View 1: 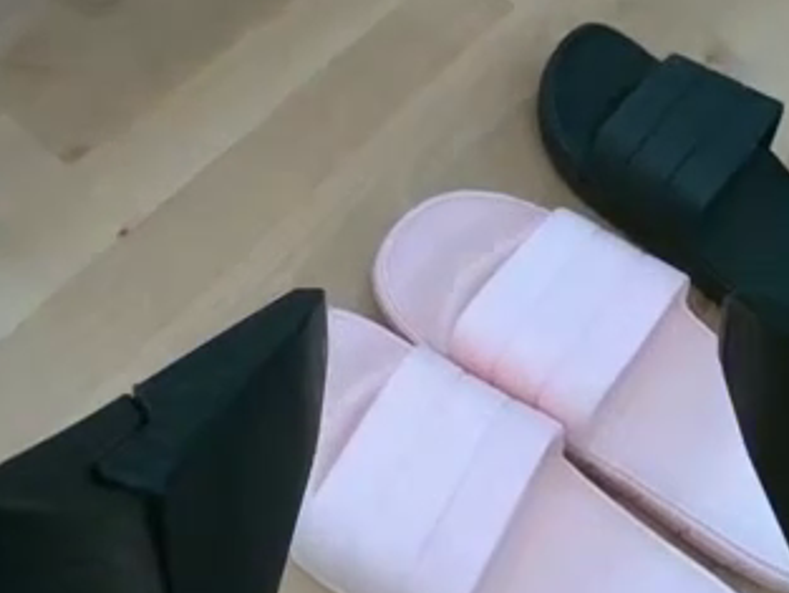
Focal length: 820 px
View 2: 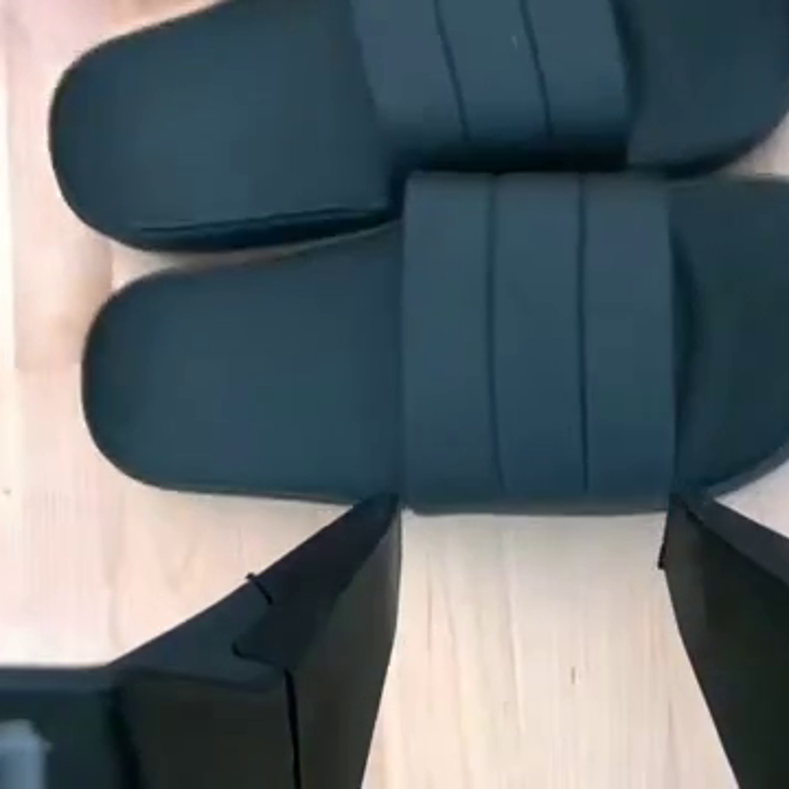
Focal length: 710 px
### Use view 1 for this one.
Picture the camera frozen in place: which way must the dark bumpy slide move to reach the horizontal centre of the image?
left

